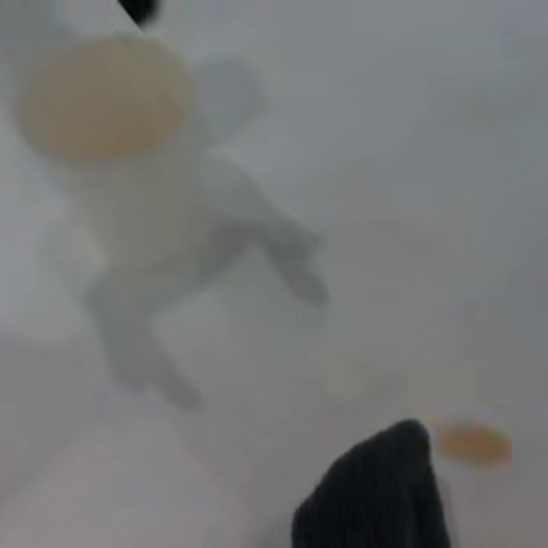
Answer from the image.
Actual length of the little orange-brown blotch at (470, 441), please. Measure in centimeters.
Somewhere around 2.6 cm.

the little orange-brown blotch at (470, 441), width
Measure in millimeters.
About 16 mm.

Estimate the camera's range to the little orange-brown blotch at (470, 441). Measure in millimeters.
266 mm, roughly.

